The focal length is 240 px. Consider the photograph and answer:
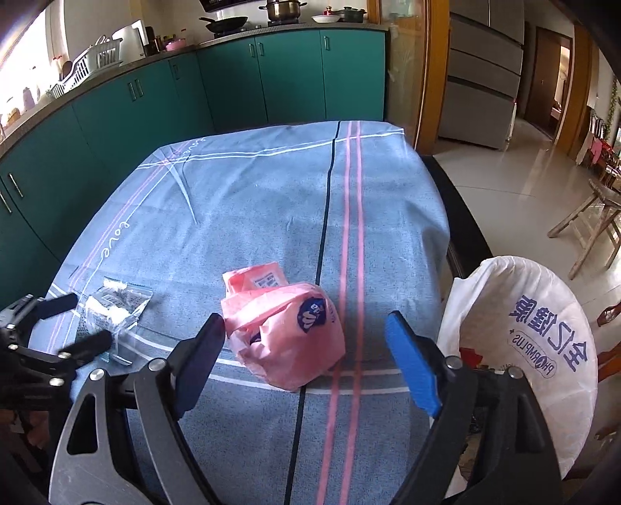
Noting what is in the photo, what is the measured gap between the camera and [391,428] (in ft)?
0.374

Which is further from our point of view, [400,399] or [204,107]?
[204,107]

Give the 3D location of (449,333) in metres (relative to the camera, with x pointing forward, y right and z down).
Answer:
(0.146, 0.104, 0.060)

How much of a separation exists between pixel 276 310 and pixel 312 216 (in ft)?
0.469

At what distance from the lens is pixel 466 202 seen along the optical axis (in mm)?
970

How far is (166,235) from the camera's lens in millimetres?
247

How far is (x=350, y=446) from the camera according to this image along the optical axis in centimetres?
11.0

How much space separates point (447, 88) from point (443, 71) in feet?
1.156

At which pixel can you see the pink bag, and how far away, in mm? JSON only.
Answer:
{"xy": [287, 334], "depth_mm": 114}

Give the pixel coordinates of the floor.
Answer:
(516, 183)

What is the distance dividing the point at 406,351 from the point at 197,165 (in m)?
0.389

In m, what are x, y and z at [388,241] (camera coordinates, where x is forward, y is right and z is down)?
(0.209, 0.074, -0.009)

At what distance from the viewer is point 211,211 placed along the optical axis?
0.870ft

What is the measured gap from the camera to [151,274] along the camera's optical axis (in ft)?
0.689

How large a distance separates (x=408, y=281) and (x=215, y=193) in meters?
0.248

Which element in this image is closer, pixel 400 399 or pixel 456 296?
pixel 400 399

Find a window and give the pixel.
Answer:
(23, 78)

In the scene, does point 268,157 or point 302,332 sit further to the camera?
point 268,157

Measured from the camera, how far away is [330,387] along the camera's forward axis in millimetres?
138

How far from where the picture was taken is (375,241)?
0.213 metres
